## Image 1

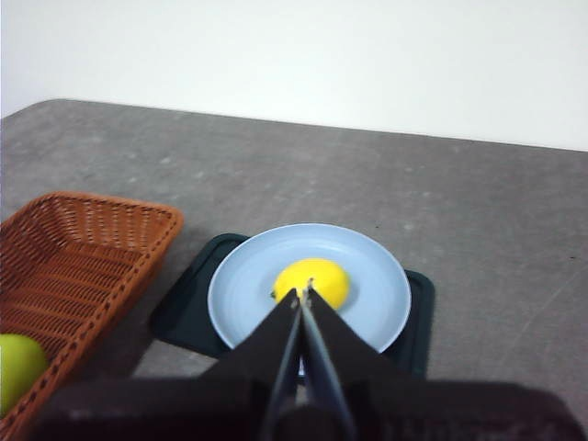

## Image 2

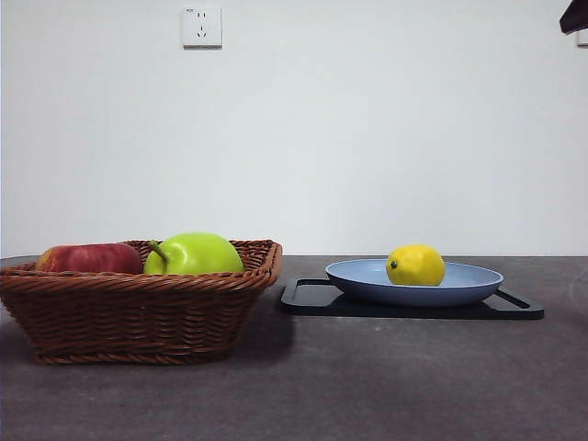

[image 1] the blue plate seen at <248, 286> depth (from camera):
44 centimeters
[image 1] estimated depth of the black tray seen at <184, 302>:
44 centimeters
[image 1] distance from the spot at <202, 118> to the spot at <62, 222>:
40 centimeters
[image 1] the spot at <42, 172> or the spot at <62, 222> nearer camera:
The spot at <62, 222>
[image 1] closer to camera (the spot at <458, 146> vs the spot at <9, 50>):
The spot at <458, 146>
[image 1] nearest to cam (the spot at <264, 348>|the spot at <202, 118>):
The spot at <264, 348>
